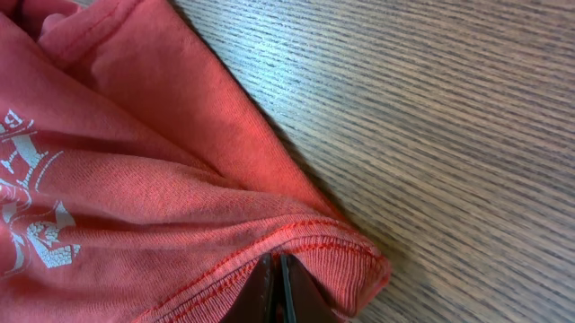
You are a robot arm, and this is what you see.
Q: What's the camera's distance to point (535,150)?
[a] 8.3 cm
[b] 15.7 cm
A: [a] 8.3 cm
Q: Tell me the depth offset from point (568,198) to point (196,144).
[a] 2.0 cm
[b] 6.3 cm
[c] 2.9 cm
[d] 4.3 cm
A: [d] 4.3 cm
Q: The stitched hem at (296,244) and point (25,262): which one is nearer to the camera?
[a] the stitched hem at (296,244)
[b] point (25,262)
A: [a] the stitched hem at (296,244)
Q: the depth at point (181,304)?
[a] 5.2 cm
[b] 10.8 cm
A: [b] 10.8 cm
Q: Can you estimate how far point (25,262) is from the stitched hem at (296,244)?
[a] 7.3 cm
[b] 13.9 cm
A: [b] 13.9 cm
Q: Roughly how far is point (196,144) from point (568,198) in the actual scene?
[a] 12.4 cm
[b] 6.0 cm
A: [a] 12.4 cm
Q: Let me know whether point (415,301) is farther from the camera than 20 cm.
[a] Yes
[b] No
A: [b] No
